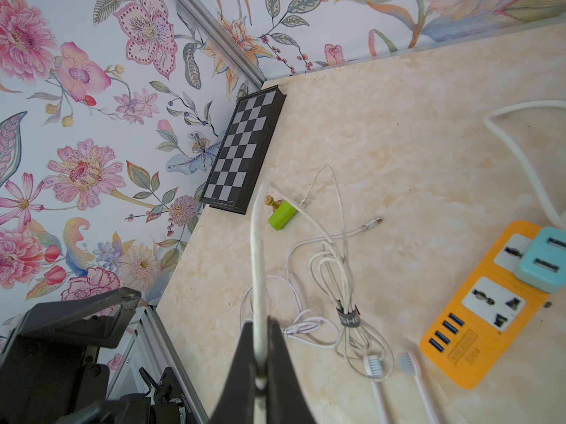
- true distance the point at (392, 80) to the point at (115, 223) (cm): 68.5
- the point at (116, 30) camera distance (cm): 48.0
- dist the point at (353, 89) to the point at (525, 178) (cm): 30.3
